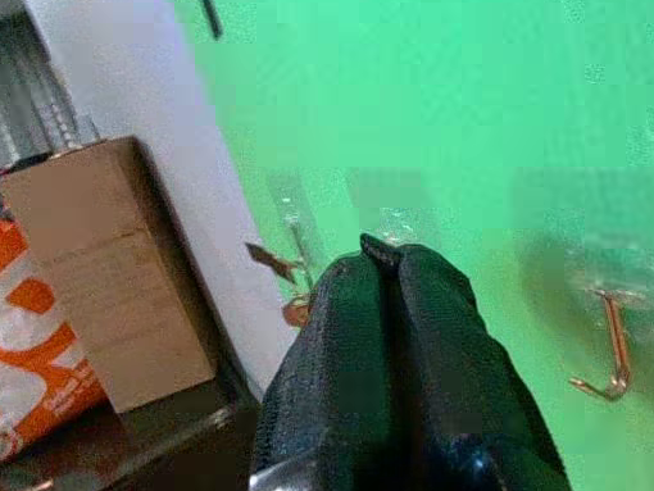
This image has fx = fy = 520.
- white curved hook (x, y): not found
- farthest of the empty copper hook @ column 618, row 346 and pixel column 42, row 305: pixel column 42, row 305
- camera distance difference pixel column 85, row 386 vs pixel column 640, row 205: 74.0 centimetres
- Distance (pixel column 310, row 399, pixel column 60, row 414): 91.0 centimetres
